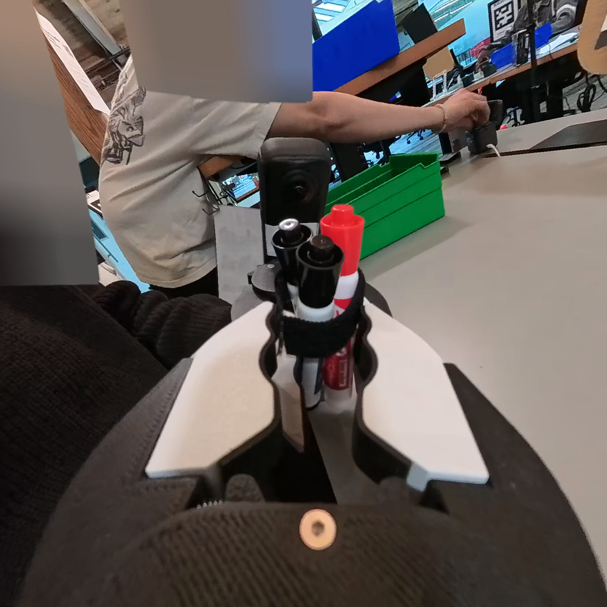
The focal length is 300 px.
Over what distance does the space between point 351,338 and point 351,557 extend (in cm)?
11.5

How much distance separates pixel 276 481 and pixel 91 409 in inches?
6.03

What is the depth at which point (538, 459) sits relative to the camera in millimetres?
61

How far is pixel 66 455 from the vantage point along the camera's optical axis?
197mm

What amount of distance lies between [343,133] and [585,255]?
0.534 metres

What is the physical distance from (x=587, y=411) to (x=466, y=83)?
9.245ft

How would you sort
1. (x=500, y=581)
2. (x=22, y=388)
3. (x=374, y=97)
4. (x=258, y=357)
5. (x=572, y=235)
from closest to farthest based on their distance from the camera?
(x=500, y=581) < (x=258, y=357) < (x=22, y=388) < (x=572, y=235) < (x=374, y=97)

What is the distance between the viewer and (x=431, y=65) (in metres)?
2.383

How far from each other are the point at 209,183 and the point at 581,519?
0.893 m

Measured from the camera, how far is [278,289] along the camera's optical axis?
0.489 ft

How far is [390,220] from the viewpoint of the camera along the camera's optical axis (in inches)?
20.13

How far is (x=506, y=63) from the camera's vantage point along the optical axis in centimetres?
207.8

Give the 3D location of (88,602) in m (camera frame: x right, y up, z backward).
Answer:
(-0.030, -0.042, -0.041)

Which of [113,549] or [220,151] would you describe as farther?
[220,151]

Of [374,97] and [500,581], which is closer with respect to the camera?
[500,581]

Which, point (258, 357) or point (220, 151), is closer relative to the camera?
point (258, 357)

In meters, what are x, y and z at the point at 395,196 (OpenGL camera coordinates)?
(0.154, 0.173, -0.492)

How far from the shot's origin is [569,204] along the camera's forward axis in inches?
14.54

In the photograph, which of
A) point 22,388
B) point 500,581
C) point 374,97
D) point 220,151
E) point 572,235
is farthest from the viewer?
point 374,97

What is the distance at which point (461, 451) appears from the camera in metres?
0.064

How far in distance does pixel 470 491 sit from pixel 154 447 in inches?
2.69

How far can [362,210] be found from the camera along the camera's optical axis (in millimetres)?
495

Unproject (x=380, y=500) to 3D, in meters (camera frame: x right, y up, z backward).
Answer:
(0.015, -0.038, -0.055)
